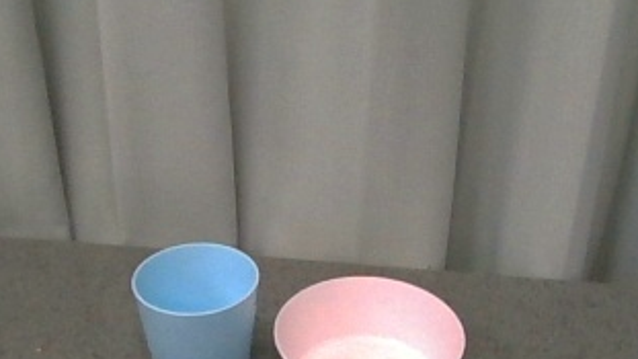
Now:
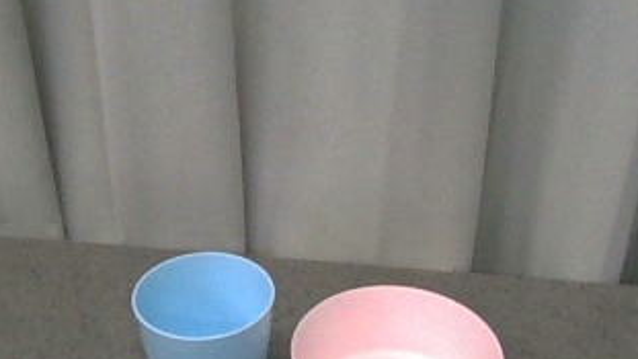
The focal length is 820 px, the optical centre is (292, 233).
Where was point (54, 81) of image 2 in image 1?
[63, 93]
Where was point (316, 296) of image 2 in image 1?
[299, 287]
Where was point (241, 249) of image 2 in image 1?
[231, 244]
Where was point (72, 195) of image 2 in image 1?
[79, 199]
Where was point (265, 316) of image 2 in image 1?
[250, 298]
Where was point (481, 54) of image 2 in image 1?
[448, 68]
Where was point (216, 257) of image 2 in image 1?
[207, 247]
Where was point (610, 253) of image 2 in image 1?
[572, 252]
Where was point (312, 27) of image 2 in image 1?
[296, 44]
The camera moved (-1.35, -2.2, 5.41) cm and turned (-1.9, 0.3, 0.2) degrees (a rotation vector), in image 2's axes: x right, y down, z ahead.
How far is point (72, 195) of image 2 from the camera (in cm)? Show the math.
In image 1: (79, 199)
Lens distortion: small
Corrected for the turn = (79, 199) rotated by (1.9, -0.3, -0.2) degrees = (74, 172)
Shift in y = 172 - 195 = -23 px
Pixels from centre = 172 - 233 = -61 px
Depth = (focal length * move down - pixels from centre * move ahead) / shift = (820 * (-2.2) - (-61) * 5.41) / (-23) = (-1804 - (-330.01)) / (-23) = -1473.99 / (-23) = 64.1 cm
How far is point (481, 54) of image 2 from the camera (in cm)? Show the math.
In image 1: (448, 68)
Lens distortion: small
Corrected for the turn = (448, 68) rotated by (1.9, -0.3, -0.2) degrees = (444, 39)
Shift in x = 444 - 481 = -37 px
Pixels from centre = 444 - 292 = 152 px
Depth = (focal length * move right - pixels from centre * move ahead) / shift = (820 * (-1.35) - 152 * 5.41) / (-37) = (-1107 - 822.32) / (-37) = -1929.32 / (-37) = 52.1 cm
